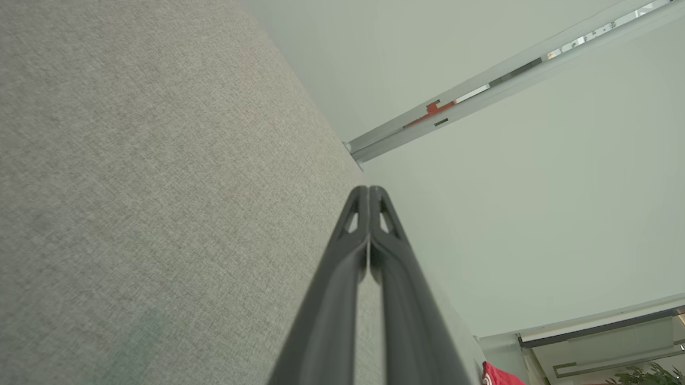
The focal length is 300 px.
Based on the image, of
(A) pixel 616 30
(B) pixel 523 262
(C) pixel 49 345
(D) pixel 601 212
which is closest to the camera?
(C) pixel 49 345

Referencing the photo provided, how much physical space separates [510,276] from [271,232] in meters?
1.02

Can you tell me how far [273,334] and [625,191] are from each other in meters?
0.98

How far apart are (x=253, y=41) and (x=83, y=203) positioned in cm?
26.6

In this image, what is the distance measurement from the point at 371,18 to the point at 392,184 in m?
0.43

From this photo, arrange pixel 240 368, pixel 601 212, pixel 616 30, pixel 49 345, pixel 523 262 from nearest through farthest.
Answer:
1. pixel 49 345
2. pixel 240 368
3. pixel 616 30
4. pixel 601 212
5. pixel 523 262

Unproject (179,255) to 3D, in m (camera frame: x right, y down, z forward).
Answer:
(-0.093, 0.036, 0.172)

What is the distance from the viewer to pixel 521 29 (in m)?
0.58

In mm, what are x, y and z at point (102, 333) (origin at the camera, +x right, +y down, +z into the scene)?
(-108, 64, 134)

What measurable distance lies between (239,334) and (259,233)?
70 millimetres

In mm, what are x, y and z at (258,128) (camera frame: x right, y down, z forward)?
(-77, -60, 272)

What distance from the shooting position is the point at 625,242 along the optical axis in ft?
2.73

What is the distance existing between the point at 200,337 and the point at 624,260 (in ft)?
3.98

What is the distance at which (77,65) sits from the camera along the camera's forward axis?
163mm

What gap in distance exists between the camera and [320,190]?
317 millimetres

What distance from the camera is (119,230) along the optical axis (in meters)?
0.15

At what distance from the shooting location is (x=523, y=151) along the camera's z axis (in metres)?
0.73

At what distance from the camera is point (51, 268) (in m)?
0.13

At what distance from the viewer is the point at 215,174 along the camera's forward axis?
212 mm

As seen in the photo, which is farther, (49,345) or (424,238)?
(424,238)

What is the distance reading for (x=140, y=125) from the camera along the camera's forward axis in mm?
180

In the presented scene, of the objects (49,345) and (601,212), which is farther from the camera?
(601,212)

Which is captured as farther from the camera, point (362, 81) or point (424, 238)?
point (424, 238)
